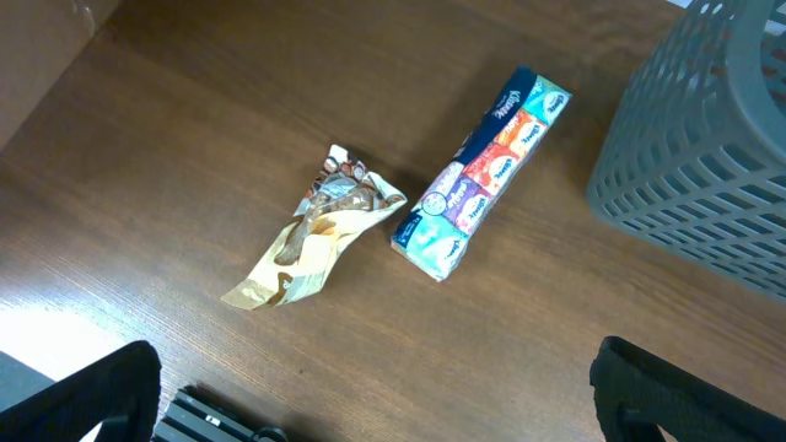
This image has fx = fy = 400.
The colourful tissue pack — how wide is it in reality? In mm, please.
65
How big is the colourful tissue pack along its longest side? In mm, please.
266
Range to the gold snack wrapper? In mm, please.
433
